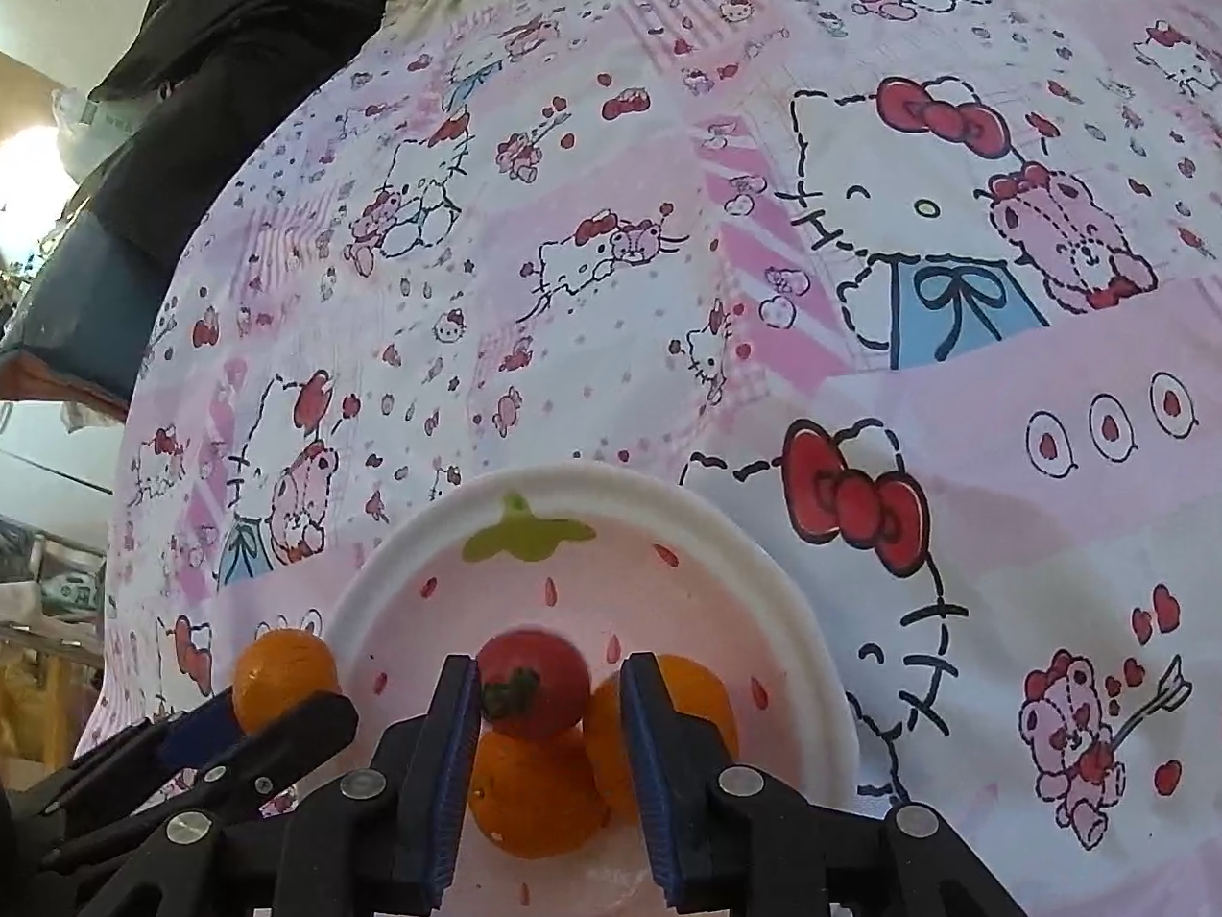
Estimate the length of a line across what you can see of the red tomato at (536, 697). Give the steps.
Actual size ≈ 3.0 cm
Endpoints: (527, 628), (543, 741)
Size in the image = √((543 - 527)² + (741 - 628)²) = 114 px
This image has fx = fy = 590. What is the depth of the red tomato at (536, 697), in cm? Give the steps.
Depth = focal length × actual size / size in the image = 590 × 3.0 / 114 = 15.5 cm
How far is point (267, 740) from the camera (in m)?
0.142
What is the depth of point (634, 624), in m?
0.179
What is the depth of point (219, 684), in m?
0.266
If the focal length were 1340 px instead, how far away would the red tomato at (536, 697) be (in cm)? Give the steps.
Depth = focal length × actual size / size in the image = 1340 × 3.0 / 114 = 35.3 cm
